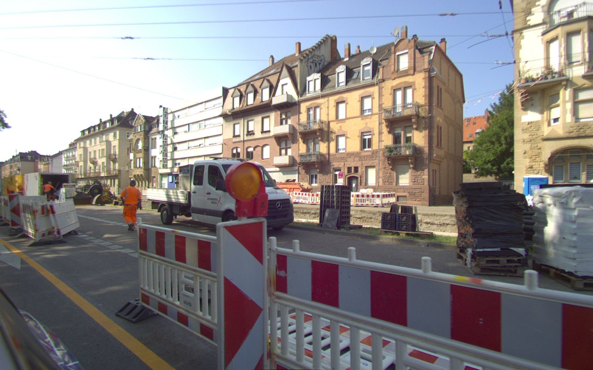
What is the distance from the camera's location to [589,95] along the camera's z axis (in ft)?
62.8

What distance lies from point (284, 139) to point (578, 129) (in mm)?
26173

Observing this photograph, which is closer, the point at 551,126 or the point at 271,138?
the point at 551,126

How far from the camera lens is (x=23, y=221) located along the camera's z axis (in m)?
9.66

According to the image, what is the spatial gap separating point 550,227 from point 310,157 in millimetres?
31061

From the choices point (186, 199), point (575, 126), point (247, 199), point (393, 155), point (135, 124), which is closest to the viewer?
point (247, 199)

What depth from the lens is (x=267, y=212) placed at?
28.2 feet

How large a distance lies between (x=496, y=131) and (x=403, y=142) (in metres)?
23.8

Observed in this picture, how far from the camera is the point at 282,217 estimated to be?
29.3ft

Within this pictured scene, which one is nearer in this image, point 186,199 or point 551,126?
point 186,199

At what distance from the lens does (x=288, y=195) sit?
9.17 m

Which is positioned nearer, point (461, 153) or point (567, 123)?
point (567, 123)

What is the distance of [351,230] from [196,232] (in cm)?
486

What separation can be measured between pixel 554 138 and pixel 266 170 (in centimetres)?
2046

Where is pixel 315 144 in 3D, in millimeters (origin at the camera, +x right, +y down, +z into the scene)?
(2651, -4309, 34339)

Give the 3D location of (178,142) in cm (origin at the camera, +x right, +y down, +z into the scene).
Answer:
(-1978, -706, 5363)

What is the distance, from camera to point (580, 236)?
4163 mm

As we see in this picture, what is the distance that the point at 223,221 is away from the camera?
9.09 meters

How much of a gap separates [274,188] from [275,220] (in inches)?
47.8

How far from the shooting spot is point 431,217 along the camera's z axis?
15.1 metres

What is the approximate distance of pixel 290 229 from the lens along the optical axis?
32.9 ft

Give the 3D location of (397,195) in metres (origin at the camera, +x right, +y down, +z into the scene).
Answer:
(9.54, 0.98, 27.82)

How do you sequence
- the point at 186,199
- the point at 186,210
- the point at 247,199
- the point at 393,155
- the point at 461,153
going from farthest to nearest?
the point at 461,153 → the point at 393,155 → the point at 186,210 → the point at 186,199 → the point at 247,199
